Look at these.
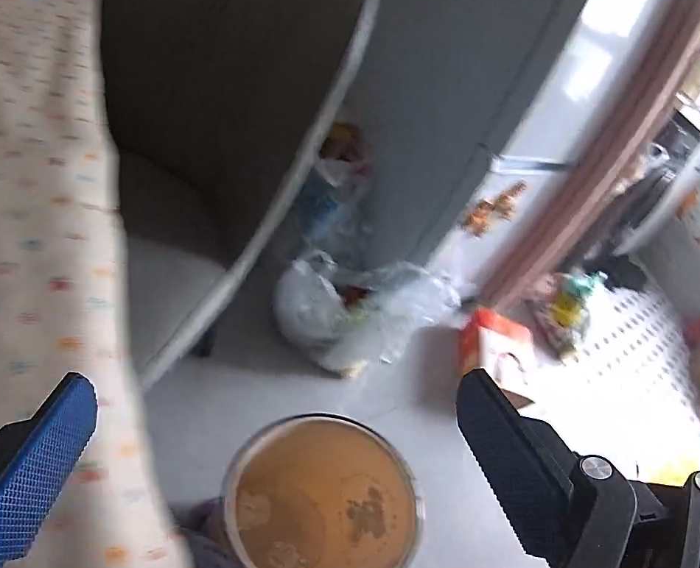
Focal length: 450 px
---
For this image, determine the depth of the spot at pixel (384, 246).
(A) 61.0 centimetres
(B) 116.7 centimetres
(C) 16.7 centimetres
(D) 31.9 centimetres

B

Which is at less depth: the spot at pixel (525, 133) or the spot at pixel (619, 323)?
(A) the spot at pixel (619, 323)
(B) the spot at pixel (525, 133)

B

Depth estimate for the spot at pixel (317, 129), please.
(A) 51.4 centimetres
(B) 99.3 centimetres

A

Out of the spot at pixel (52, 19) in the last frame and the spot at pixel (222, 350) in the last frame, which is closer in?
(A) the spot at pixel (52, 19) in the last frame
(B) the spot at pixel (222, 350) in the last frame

A

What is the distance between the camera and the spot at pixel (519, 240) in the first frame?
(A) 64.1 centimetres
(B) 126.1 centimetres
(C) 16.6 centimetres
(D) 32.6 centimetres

B

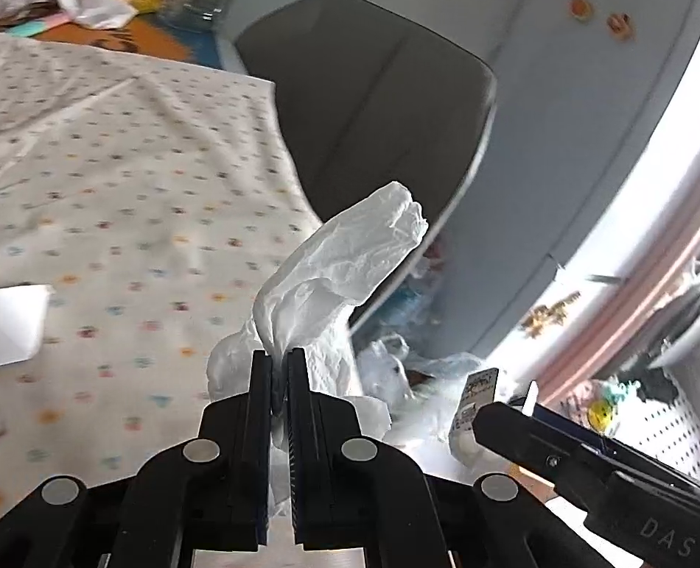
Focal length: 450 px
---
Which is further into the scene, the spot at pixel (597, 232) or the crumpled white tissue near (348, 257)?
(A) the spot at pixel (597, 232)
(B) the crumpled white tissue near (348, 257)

A

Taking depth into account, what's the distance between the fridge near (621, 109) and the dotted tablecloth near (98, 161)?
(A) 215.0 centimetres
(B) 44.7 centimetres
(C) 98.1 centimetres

C

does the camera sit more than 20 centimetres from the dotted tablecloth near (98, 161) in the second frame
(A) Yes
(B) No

A

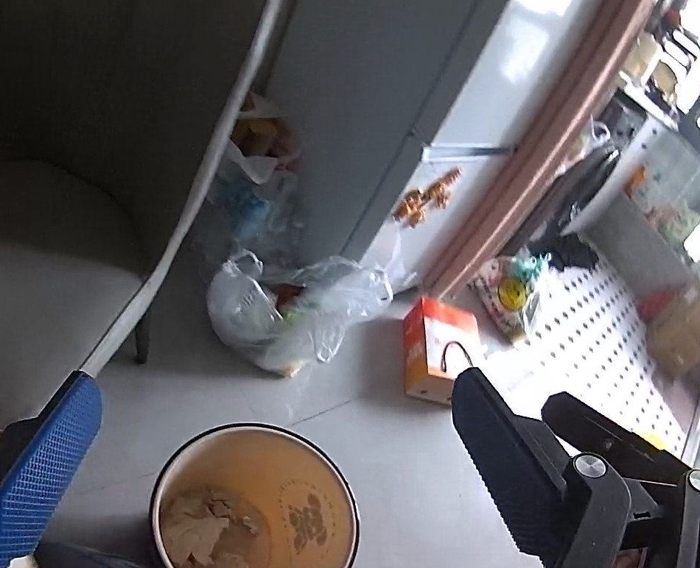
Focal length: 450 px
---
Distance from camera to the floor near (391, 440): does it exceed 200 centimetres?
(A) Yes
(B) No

B

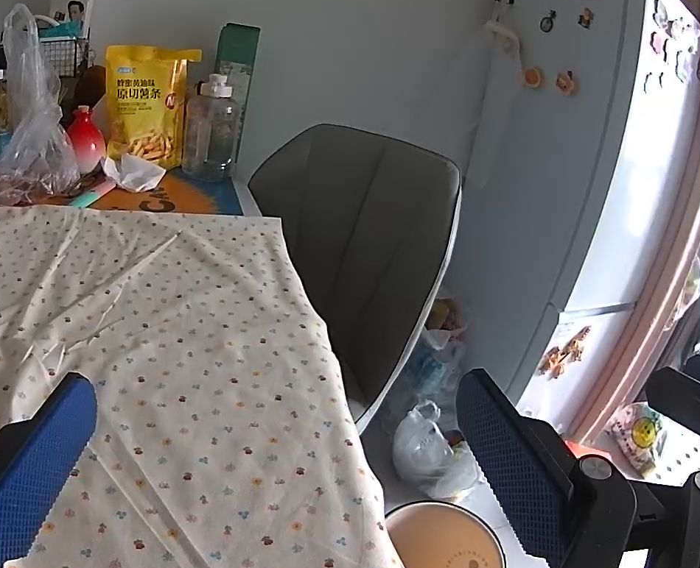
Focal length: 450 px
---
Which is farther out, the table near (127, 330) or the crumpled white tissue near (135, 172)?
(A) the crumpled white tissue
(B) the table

A

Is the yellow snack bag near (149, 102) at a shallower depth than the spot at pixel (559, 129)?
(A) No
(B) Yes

B

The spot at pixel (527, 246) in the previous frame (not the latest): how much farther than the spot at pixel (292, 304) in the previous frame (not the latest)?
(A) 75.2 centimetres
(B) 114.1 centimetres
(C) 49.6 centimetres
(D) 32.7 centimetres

A

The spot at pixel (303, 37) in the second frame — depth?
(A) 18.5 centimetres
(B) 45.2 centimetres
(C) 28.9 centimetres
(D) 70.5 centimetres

D

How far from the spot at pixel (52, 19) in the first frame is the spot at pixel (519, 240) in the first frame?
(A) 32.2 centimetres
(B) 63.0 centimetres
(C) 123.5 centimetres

C

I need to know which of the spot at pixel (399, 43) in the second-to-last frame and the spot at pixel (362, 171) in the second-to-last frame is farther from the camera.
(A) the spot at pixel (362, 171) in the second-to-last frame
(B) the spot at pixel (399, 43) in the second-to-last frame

A

